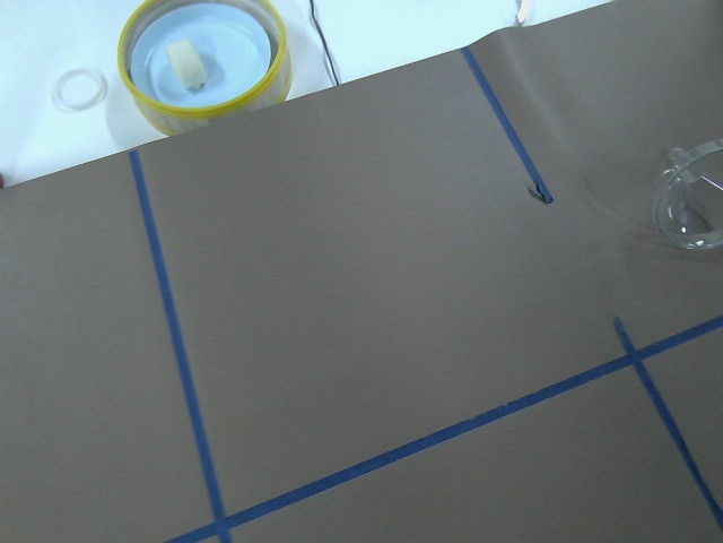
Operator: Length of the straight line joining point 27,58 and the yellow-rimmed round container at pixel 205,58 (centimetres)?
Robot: Approx. 21.3 cm.
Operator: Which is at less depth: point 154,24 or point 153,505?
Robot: Point 153,505.
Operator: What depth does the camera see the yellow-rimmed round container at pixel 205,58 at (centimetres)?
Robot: Approx. 60.1 cm.
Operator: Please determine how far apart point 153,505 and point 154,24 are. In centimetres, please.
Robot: Approx. 50.9 cm.
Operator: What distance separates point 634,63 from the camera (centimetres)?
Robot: Approx. 61.1 cm.
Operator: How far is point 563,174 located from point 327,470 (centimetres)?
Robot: Approx. 38.2 cm.
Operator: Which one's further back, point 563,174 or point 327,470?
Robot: Point 563,174.
